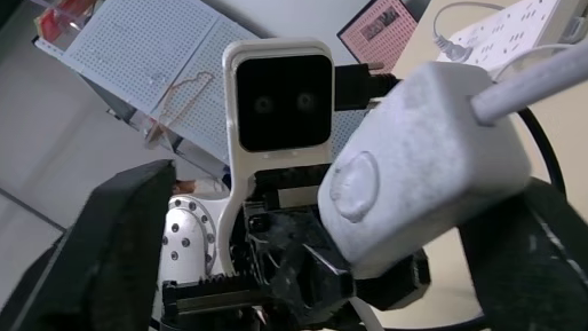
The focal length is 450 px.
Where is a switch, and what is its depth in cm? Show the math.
Position in the image: (416, 165)
Endpoints: (379, 105), (452, 227)
Span in pixels = √((452 - 379)² + (227 - 105)²) = 142 px
Real span ≈ 2.4 cm
Depth = focal length × real span / span in pixels = 450 × 2.4 / 142 = 7.6 cm
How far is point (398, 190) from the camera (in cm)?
7.3
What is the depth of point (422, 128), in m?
0.069
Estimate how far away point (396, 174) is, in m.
0.073
